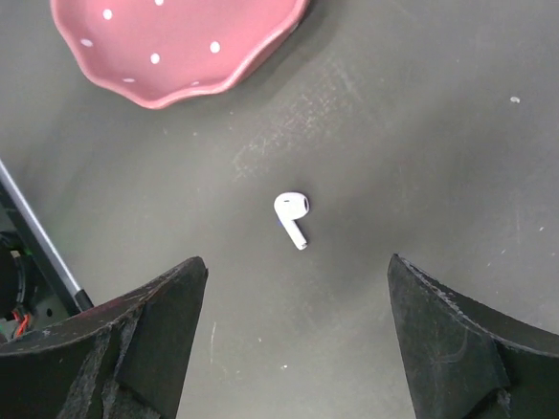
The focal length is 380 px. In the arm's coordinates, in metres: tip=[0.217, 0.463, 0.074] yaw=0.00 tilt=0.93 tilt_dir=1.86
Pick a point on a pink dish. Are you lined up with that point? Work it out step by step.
Pink dish: pixel (160, 44)
Going straight down, the gripper lands at: (336, 253)
Error right in the picture ≈ -0.110 m
Error up in the picture ≈ 0.125 m
Picture right, in the arm's axes = (cos(yaw), sin(yaw)) = (cos(0.00), sin(0.00)) = (1.000, 0.000)
Picture up, in the arm's axes = (-sin(yaw), cos(yaw)) = (0.000, 1.000)
Move = error right × picture right + error up × picture up = -0.110 × (1.000, 0.000) + 0.125 × (0.000, 1.000) = (-0.110, 0.125) m
Goal = tip + move = (0.217, 0.463) + (-0.110, 0.125) = (0.107, 0.588) m
Length of the move = √((-0.110)² + 0.125²) = 0.167 m
Lined up (within 0.02 m)? 0.167 ≥ 0.02, so no
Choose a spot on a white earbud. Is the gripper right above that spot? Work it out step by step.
White earbud: pixel (292, 207)
Going straight down, the gripper lands at: (336, 253)
Error right in the picture ≈ -0.022 m
Error up in the picture ≈ 0.025 m
Picture right, in the arm's axes = (cos(yaw), sin(yaw)) = (cos(0.00), sin(0.00)) = (1.000, 0.000)
Picture up, in the arm's axes = (-sin(yaw), cos(yaw)) = (0.000, 1.000)
Move = error right × picture right + error up × picture up = -0.022 × (1.000, 0.000) + 0.025 × (0.000, 1.000) = (-0.022, 0.025) m
Goal = tip + move = (0.217, 0.463) + (-0.022, 0.025) = (0.195, 0.488) m
Length of the move = √((-0.022)² + 0.025²) = 0.033 m
Lined up (within 0.02 m)? 0.033 ≥ 0.02, so no
